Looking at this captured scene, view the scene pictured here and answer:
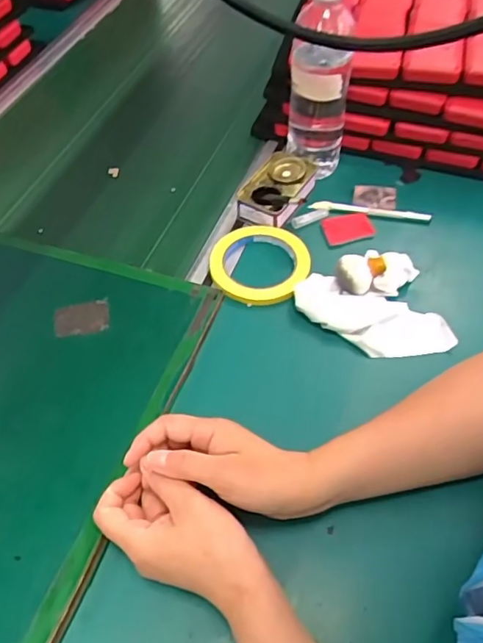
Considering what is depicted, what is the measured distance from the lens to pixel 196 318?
21.56 inches

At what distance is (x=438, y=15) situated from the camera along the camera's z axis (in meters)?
0.70

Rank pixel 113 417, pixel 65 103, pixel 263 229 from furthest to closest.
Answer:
pixel 65 103 > pixel 263 229 > pixel 113 417

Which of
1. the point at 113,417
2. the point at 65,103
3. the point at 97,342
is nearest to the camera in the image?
the point at 113,417

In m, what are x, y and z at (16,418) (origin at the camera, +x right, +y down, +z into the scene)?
(-0.202, 0.087, 0.489)

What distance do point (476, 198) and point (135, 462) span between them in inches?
19.93

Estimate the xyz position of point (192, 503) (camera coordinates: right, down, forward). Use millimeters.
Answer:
(-35, 129, 390)

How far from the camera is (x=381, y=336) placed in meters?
0.54

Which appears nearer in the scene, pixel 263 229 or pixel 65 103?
pixel 263 229

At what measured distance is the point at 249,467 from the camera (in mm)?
394

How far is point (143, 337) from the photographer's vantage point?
21.46 inches

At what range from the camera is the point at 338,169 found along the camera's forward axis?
72.2 cm

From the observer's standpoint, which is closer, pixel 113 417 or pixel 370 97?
pixel 113 417

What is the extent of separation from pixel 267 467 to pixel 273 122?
0.49 m

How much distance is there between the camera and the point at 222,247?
610 mm

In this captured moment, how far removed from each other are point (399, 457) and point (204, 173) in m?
0.51

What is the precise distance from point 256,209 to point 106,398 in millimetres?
272

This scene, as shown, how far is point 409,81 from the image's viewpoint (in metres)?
0.63

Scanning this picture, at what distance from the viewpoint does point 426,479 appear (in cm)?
44.7

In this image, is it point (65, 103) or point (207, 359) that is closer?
point (207, 359)

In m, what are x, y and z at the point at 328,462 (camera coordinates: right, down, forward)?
(0.064, 0.104, 0.410)

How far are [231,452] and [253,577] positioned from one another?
0.274ft

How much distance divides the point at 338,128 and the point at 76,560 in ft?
1.81
